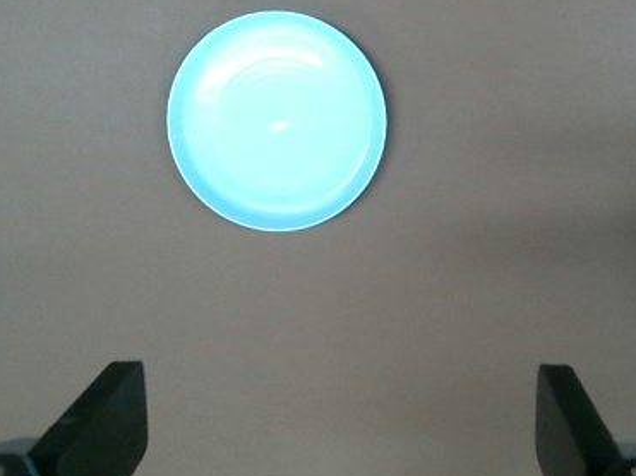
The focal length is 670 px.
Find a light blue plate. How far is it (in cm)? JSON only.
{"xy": [276, 101], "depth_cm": 56.7}
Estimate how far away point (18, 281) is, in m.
0.598
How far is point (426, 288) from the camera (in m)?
0.586
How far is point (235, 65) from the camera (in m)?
0.564
